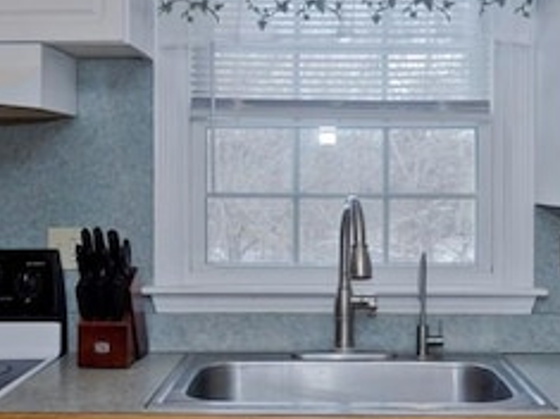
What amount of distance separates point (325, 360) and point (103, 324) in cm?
54

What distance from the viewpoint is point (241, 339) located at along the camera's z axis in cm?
240

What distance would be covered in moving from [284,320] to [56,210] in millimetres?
654

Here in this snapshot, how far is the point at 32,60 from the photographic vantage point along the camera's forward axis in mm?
2088

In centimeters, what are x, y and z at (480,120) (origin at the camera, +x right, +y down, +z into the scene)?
(52, -23, 243)

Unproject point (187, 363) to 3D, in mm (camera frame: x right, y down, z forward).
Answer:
(-225, 374, 2283)

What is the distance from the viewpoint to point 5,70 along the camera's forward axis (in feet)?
6.83

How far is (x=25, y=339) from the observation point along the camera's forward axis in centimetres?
235

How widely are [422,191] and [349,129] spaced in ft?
0.83

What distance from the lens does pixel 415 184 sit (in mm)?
2452

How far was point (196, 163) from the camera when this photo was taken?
8.01 feet

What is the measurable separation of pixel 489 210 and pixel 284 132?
576mm

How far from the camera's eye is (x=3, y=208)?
7.95 ft

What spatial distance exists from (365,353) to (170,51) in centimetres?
92

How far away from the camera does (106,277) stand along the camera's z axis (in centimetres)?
222

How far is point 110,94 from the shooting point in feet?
7.90

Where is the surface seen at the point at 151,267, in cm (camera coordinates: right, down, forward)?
(-33, 15, 242)

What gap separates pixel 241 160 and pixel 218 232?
20cm
